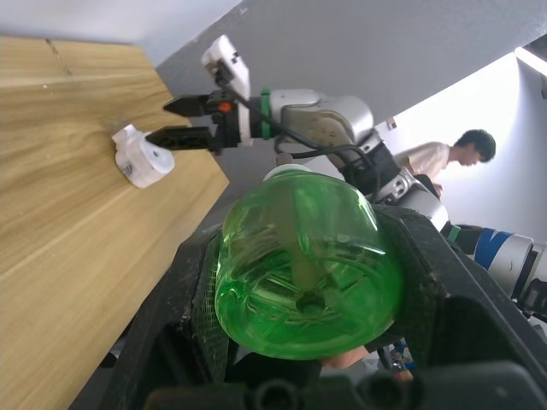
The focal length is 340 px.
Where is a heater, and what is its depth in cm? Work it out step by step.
Pixel: (140, 157)
Endpoints: (118, 130), (161, 179)
Size in the image = √((161 - 118)² + (179 - 130)²) = 65 px
Actual size ≈ 7.3 cm
Distance = focal length × actual size / size in the image = 340 × 7.3 / 65 = 38.2 cm
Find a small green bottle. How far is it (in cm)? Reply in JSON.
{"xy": [308, 272], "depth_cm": 7.4}
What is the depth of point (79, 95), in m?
0.371
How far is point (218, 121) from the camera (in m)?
0.373
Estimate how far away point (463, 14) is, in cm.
70.7
